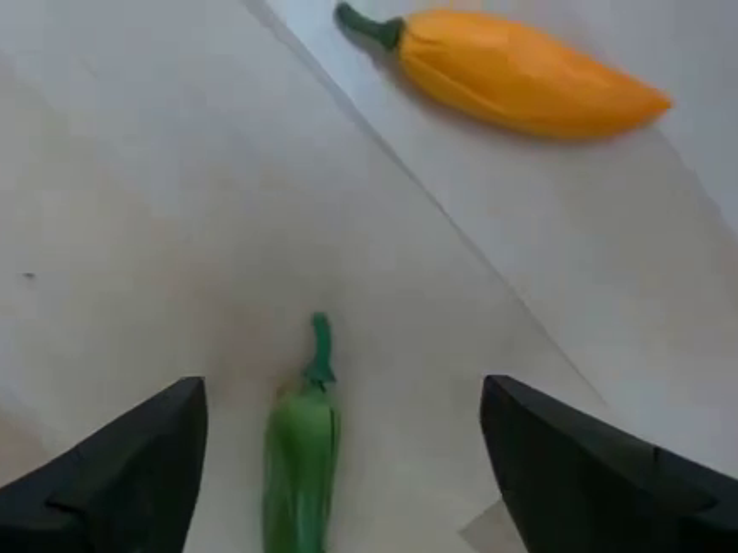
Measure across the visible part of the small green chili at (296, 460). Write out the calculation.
Actual size ≈ 1.5 cm
Endpoints: (263, 458), (334, 464)
Size in the image = √((334 − 263)² + (464 − 458)²) = 71 px
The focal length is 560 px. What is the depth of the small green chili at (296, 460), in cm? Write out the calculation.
Depth = focal length × actual size / size in the image = 560 × 1.5 / 71 = 11.8 cm
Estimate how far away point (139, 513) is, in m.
0.073
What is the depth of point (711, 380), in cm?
12.1
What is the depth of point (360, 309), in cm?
11.4
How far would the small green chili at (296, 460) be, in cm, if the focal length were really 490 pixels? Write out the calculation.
Depth = focal length × actual size / size in the image = 490 × 1.5 / 71 = 10.4 cm
